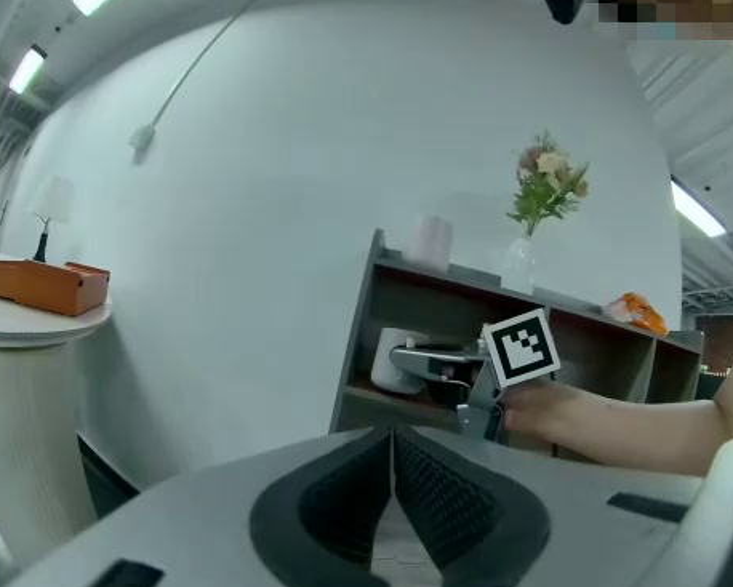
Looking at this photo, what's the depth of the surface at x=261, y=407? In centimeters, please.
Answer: 54.4 cm
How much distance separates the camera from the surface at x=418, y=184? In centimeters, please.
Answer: 55.4 cm
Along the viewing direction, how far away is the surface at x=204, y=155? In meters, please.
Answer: 0.681 m
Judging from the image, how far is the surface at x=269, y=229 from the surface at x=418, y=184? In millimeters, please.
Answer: 388 mm
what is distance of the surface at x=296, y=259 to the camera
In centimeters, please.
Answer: 57.4 cm
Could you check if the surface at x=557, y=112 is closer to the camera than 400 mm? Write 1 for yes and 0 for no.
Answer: 0
